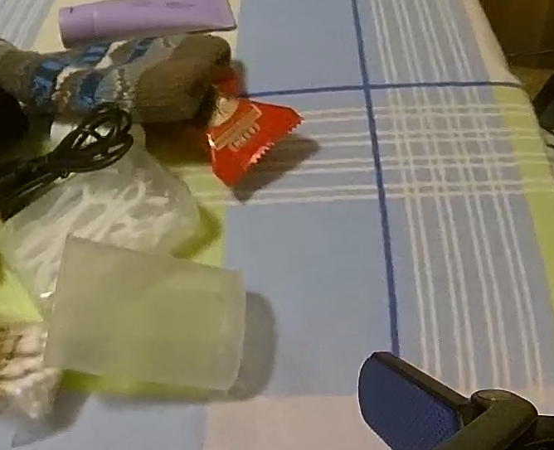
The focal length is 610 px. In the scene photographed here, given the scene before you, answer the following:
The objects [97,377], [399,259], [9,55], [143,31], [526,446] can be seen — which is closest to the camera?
[526,446]

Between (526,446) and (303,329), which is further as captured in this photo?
(303,329)

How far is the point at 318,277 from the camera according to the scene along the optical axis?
27.5cm

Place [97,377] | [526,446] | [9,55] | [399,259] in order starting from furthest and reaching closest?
[9,55], [399,259], [97,377], [526,446]

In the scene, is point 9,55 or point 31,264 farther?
point 9,55

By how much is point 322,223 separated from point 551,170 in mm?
125

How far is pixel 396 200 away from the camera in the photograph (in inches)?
11.62

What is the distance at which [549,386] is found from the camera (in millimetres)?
233

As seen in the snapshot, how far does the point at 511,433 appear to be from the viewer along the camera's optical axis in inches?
3.30

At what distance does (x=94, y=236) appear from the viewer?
10.53 inches

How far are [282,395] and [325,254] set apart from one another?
2.74 inches

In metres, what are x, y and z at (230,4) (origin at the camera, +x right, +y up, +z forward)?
(-0.028, 0.147, 0.396)

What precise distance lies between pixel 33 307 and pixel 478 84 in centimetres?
26.6

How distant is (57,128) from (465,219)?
0.22 m

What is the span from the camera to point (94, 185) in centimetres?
28.1

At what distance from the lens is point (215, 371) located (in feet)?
0.77

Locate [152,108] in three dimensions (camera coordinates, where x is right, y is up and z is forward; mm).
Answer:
(-58, 55, 286)

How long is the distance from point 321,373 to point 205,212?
0.329ft

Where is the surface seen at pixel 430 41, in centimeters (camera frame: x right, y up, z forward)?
(9.6, 10.9, 35.8)

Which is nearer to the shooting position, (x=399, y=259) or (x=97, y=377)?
(x=97, y=377)

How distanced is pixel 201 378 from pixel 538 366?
13.9 centimetres

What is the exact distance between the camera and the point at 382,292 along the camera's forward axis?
26.7 cm

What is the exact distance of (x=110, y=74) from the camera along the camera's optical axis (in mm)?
294
